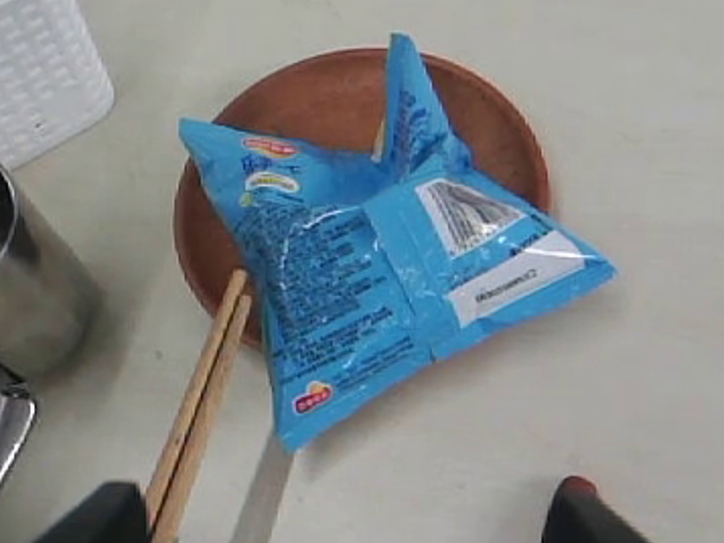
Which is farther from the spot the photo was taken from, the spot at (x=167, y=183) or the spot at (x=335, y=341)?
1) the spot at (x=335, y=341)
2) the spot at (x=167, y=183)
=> 2)
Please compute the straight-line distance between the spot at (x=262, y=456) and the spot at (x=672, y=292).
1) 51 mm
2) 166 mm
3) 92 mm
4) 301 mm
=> 2)
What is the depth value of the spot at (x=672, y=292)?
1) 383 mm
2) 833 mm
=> 1)
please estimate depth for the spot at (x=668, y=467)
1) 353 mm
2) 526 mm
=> 1)
